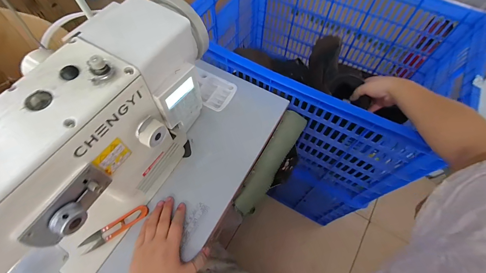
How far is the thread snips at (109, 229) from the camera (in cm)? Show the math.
Opposite edges: (78, 251), (148, 208)
Real size ≈ 14.1 cm
Size in pixels = √((148 - 78)² + (251 - 208)²) = 82 px
Focal length ≈ 250 px
Depth = focal length · real size / size in pixels = 250 · 14.1 / 82 = 43.0 cm
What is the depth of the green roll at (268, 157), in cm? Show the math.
Opposite edges: (298, 114), (239, 212)
Real size ≈ 24.4 cm
Size in pixels = √((298 - 239)² + (212 - 114)²) = 114 px
Depth = focal length · real size / size in pixels = 250 · 24.4 / 114 = 53.5 cm
